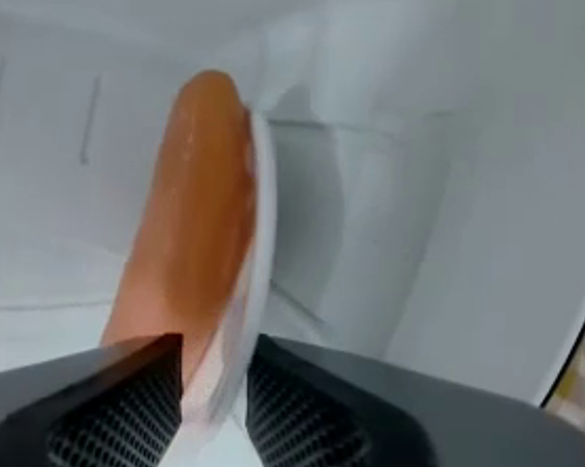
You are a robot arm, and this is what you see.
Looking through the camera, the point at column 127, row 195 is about 19 centimeters away.
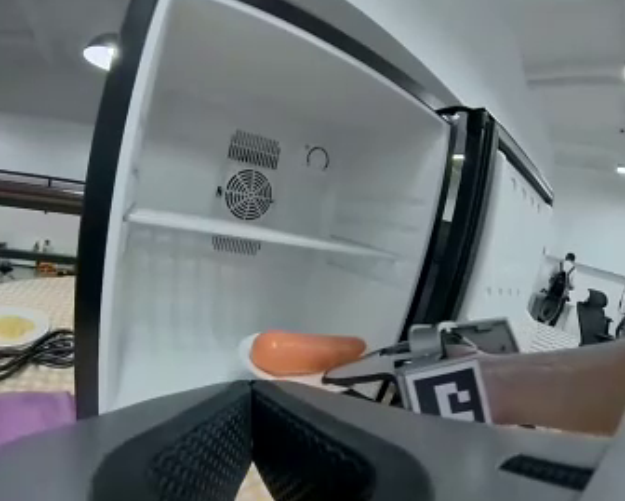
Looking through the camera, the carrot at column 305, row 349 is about 32 centimeters away.
